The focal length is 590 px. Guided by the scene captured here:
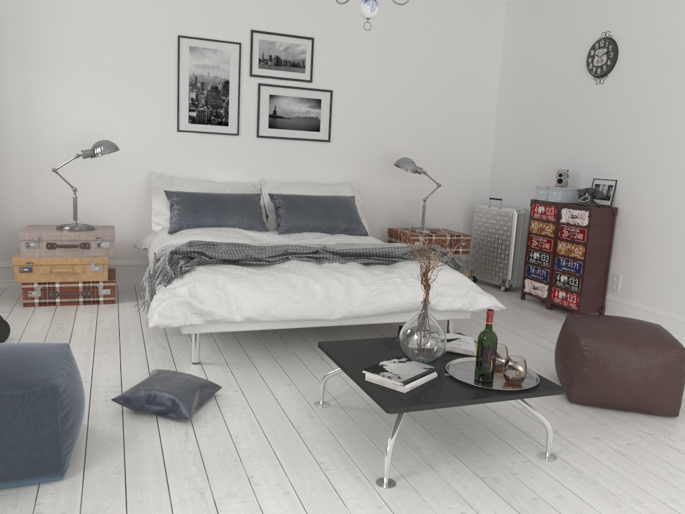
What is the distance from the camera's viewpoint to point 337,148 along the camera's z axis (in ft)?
19.0

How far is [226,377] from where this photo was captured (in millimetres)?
3227

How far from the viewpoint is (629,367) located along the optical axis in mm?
2951

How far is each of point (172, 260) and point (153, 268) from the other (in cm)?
28

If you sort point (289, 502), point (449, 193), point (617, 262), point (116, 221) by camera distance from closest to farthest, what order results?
point (289, 502) → point (617, 262) → point (116, 221) → point (449, 193)

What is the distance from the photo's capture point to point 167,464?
229cm

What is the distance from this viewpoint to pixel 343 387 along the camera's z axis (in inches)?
124

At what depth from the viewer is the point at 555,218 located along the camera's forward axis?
5.11 metres

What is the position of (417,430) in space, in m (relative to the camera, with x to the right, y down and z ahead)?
(0.34, 0.79, 2.70)

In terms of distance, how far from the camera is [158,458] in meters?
2.34

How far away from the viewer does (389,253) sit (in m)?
4.07

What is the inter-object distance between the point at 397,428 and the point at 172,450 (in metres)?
0.92

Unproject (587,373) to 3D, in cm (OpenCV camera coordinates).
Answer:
(125, 59, 303)

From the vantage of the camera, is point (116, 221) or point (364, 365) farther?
point (116, 221)

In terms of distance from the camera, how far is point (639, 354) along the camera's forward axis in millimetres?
2953

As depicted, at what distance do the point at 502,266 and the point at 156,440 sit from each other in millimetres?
4163

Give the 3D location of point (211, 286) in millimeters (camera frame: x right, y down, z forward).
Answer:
(-725, 160, 3272)

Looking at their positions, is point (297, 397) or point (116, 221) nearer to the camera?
point (297, 397)

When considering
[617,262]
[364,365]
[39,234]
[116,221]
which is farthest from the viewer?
[116,221]

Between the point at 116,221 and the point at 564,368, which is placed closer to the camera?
the point at 564,368

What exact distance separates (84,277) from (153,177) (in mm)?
1085

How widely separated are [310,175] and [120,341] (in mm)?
2635

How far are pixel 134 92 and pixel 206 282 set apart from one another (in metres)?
2.55
